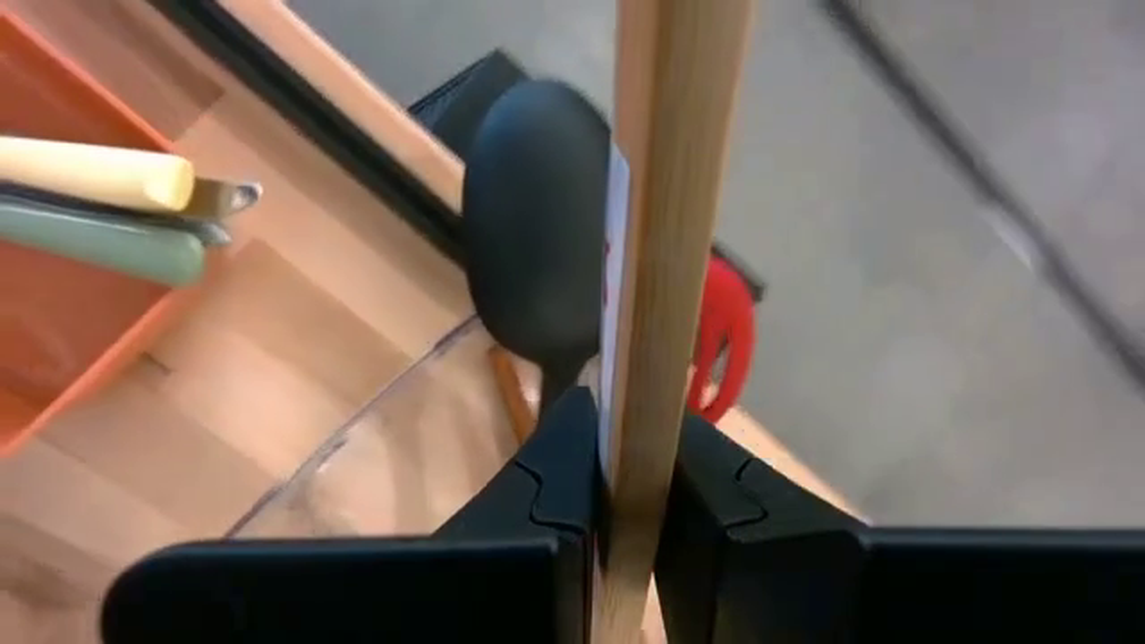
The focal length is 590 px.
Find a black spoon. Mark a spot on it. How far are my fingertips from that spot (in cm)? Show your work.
Where the fingertips would meet: at (626, 421), depth ≈ 10.9 cm
Black spoon: at (534, 190), depth ≈ 20.7 cm
Ahead = object depth - fingertip depth = 20.7 - 10.9 = 9.8 cm
Right of the fingertips ≈ -2.3 cm
Down from the fingertips ≈ -6.5 cm
Total distance = √(ahead² + right² + down²) = √(9.8² + (-2.3)² + (-6.5)²) = 12.0 cm
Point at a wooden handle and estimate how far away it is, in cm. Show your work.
Location: (126, 177)
Edge pixels: (92, 199), (99, 146)
Size in pixels = √((99 - 92)² + (199 - 146)²) = 53 px
Physical size ≈ 1.8 cm
Depth = focal length × physical size / size in pixels = 590 × 1.8 / 53 = 20.0 cm
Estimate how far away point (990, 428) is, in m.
1.571
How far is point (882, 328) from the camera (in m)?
1.462
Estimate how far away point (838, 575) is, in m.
0.045
